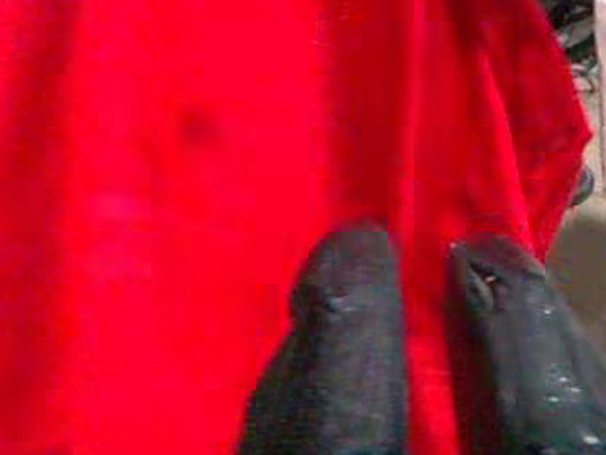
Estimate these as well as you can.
**Which is the more faraway one, the spot at x=569, y=89 or the spot at x=527, y=360?**
The spot at x=569, y=89.

**Please report the distance between the lens and the spot at x=570, y=334.**
Roughly 6.6 centimetres.

**Roughly how far is the spot at x=570, y=334 from the spot at x=505, y=332 in the actual scene?**
Roughly 0.7 centimetres.

**Tell me how far into the scene the spot at x=317, y=363 sits, measured from the camera.**
Roughly 6.3 centimetres.

**What is the distance between the camera and the spot at x=514, y=411?**
Roughly 5.9 centimetres.

**Distance of the spot at x=385, y=381 from camera < 12 centimetres?**
Yes.

**Length of the straight line joining the spot at x=317, y=363 and the spot at x=527, y=360?**
Roughly 2.0 centimetres.

**How long would a straight line from the spot at x=569, y=89 to the spot at x=514, y=411 be?**
Roughly 9.4 centimetres.

